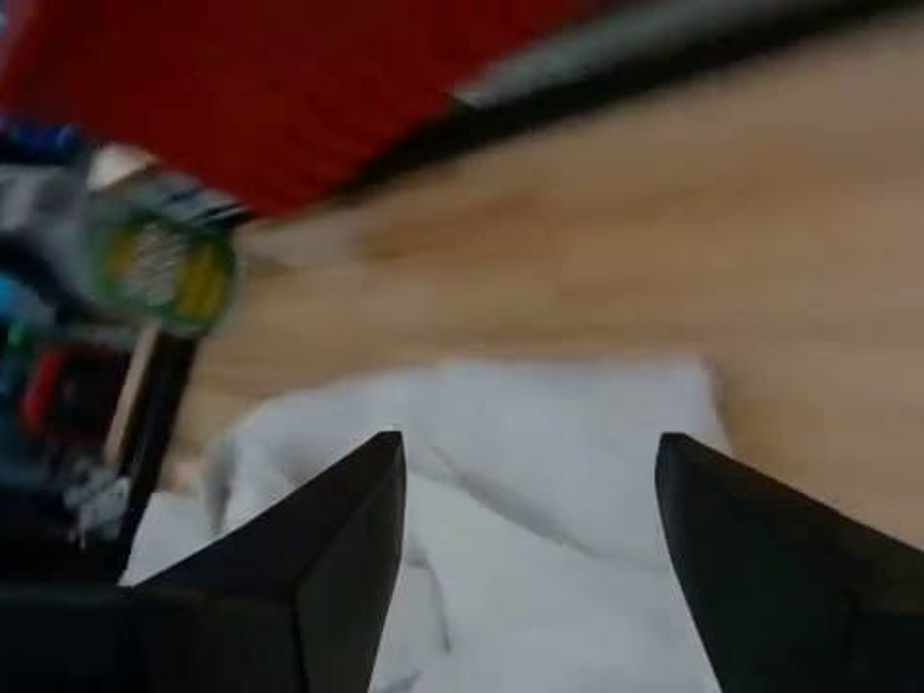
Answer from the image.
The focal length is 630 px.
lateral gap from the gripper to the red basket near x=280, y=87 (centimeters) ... left by 13.2
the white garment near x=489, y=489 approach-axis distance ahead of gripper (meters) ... 0.166
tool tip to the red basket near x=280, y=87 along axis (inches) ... 12.7
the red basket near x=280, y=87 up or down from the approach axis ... up
